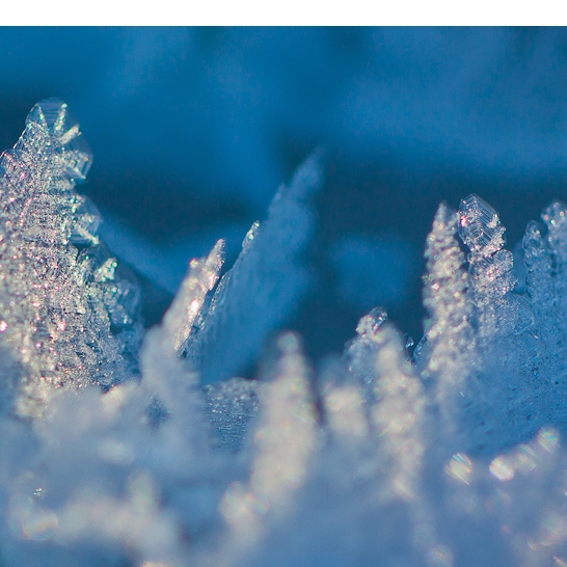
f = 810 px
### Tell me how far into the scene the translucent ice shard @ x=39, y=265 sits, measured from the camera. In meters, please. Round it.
0.04 m or so.

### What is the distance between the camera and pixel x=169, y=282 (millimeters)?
I'd estimate 44 mm.

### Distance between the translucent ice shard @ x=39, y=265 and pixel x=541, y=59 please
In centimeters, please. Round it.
About 3 cm.

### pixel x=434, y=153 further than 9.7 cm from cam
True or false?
false

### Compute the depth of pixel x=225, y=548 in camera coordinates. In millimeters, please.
The camera is 34 mm from pixel x=225, y=548.

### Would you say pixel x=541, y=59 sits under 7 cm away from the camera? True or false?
true

